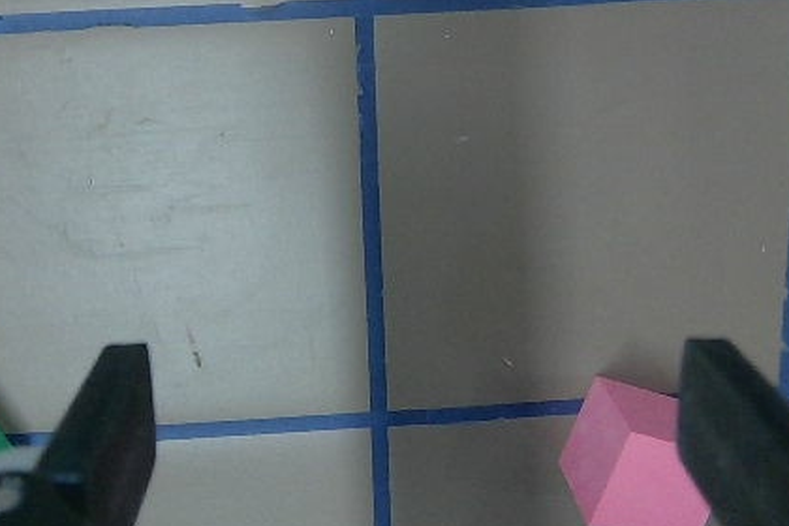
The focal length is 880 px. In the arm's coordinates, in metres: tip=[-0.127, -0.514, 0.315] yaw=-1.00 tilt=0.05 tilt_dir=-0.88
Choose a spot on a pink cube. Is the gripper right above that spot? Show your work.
Pink cube: at (634, 489)
Going straight down, the gripper lands at: (355, 98)
Error right in the picture ≈ 0.141 m
Error up in the picture ≈ -0.200 m
Picture right, in the arm's axes = (cos(yaw), sin(yaw)) = (cos(-1.00), sin(-1.00)) = (0.540, -0.841)
Picture up, in the arm's axes = (-sin(yaw), cos(yaw)) = (0.841, 0.540)
Move = error right * picture right + error up * picture up = 0.141 * (0.540, -0.841) + (-0.200) * (0.841, 0.540) = (-0.092, -0.227) m
Target = tip + move = (-0.127, -0.514) + (-0.092, -0.227) = (-0.219, -0.741) m
Length of the move = sqrt((-0.092)^2 + (-0.227)^2) = 0.245 m
Lined up (within 0.02 m)? 0.245 >= 0.02, so no
